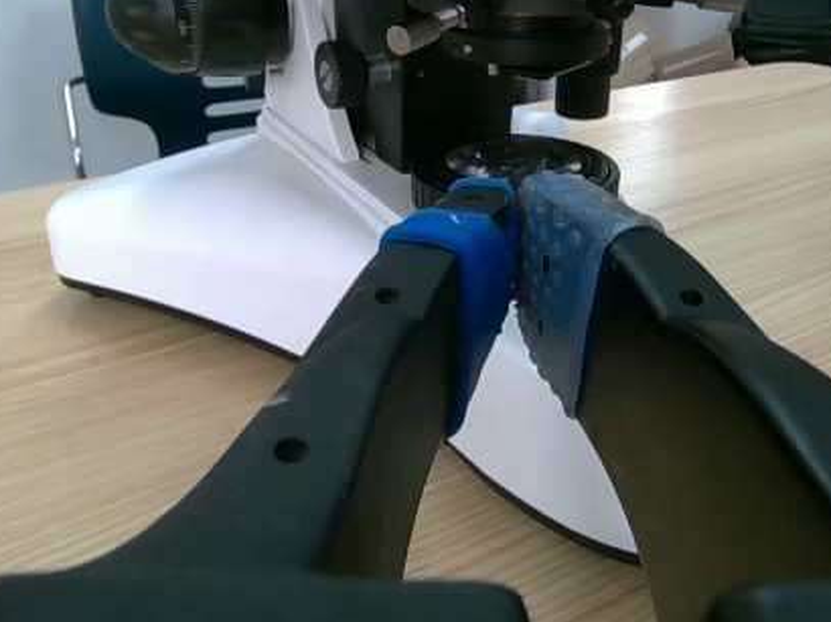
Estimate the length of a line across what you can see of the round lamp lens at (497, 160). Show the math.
Real span ≈ 4.3 cm
Edges: (446, 160), (584, 160)
Span in the image = 584 - 446 = 138 px
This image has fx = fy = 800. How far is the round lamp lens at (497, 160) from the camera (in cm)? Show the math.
Depth = focal length × real span / span in the image = 800 × 4.3 / 138 = 24.9 cm
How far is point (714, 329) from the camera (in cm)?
8.4
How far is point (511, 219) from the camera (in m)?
0.122
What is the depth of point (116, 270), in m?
0.314
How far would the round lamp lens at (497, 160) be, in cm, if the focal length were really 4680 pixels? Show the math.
Depth = focal length × real span / span in the image = 4680 × 4.3 / 138 = 145.8 cm
